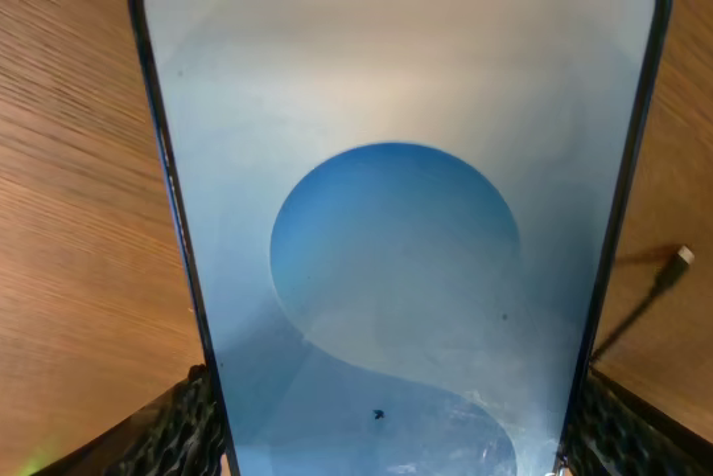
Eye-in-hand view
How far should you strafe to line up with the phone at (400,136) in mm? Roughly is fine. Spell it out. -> right by one millimetre
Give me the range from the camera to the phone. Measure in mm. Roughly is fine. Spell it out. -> sixty-nine millimetres
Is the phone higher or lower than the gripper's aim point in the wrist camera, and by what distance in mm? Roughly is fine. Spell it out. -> up by fifty-six millimetres
